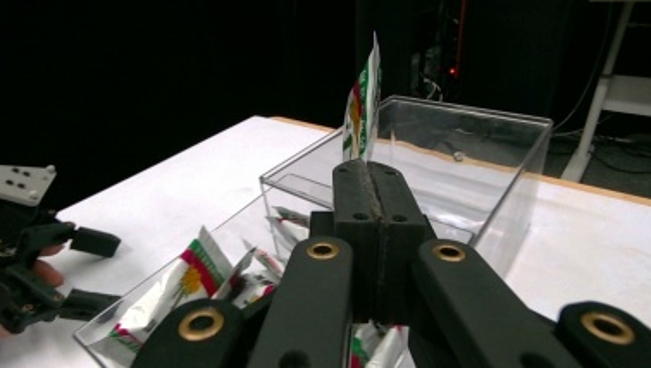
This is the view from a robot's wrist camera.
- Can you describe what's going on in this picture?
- A black gripper holds up a small, colourful packet above a white table with clear plastic containers, one of them holding more packets, while another gripper is partly visible at the left.
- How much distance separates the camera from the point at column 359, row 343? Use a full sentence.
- Relative to the camera, the point at column 359, row 343 sits at a depth of 16cm.
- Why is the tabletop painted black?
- It isn't black; the tabletop is white.
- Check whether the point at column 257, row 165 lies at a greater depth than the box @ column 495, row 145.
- Yes
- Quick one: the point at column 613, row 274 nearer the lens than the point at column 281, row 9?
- Yes
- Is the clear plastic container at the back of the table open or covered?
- It is open at the top, with no lid on it.
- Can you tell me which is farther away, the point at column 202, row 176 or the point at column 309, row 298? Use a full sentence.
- Between the point at column 202, row 176 and the point at column 309, row 298, the one lying at greater depth is the point at column 202, row 176.
